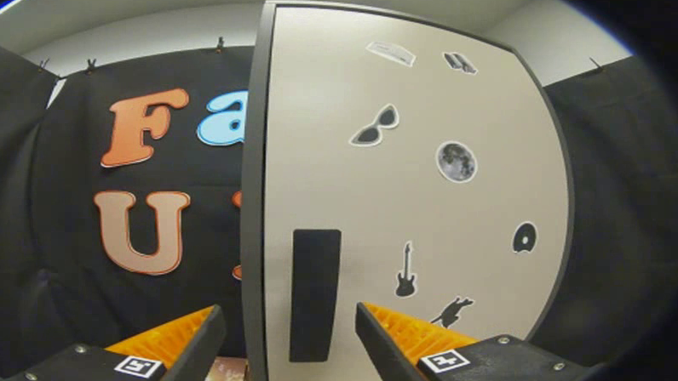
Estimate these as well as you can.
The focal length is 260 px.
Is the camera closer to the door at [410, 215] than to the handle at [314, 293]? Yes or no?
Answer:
No.
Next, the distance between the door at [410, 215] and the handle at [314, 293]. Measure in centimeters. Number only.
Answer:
11.4
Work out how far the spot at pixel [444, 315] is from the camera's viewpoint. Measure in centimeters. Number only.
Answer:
22.9
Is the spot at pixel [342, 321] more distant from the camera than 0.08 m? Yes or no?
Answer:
Yes.
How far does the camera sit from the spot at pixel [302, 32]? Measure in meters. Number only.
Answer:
0.226
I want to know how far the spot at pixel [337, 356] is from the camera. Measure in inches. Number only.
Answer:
8.0
